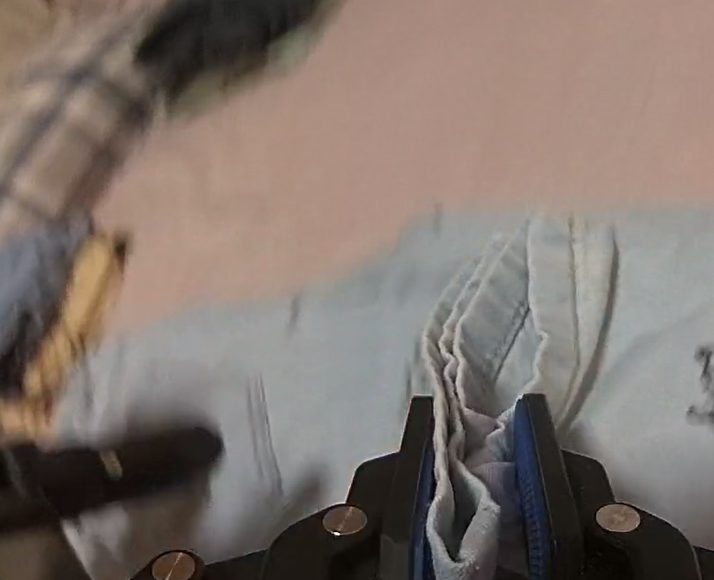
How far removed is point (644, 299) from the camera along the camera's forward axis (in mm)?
174

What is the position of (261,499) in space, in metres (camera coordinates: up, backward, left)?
(-0.093, -0.240, 0.046)

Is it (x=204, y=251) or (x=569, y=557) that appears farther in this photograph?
(x=204, y=251)

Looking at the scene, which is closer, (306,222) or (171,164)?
(306,222)

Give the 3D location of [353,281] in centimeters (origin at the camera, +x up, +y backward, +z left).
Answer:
(0.4, -28.3, 0.2)

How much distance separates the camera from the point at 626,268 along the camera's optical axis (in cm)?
18.1

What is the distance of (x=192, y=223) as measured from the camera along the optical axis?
0.473 meters

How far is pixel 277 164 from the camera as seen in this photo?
1.394 ft

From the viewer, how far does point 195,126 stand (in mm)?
618

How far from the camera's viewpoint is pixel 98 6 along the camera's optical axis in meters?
0.802

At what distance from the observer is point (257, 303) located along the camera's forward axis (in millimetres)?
332

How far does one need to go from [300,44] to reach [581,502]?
1.671 ft

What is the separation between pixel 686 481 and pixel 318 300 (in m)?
0.197

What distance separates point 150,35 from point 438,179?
42.1 centimetres

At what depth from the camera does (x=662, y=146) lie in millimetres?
212

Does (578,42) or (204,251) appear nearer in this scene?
(578,42)

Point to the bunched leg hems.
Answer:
(525, 298)

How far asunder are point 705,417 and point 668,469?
0.066ft
